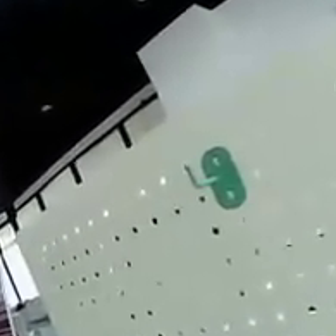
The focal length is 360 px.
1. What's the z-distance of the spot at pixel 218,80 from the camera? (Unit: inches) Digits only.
111.2
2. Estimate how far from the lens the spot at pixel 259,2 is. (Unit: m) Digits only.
2.606
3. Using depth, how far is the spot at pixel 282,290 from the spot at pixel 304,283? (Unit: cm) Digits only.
1.9
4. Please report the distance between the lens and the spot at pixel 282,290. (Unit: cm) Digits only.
24.3
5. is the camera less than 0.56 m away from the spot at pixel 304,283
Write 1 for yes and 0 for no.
1
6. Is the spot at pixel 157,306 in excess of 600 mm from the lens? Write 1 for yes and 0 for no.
0
